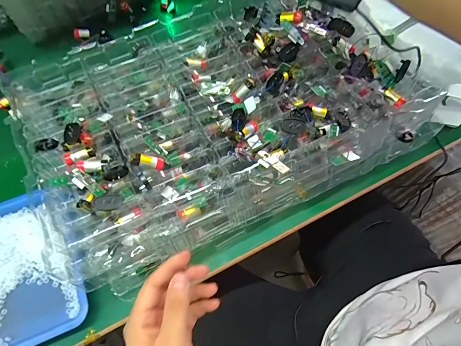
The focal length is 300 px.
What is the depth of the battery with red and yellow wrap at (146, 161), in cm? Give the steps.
Endpoints: (130, 158), (167, 165)
Actual size: about 4.5 cm
Size in pixels = sqrt((167 - 130)^2 + (165 - 158)^2) = 38 px
Distance from the camera = focal length * actual size / size in pixels = 300 * 4.5 / 38 = 35.5 cm
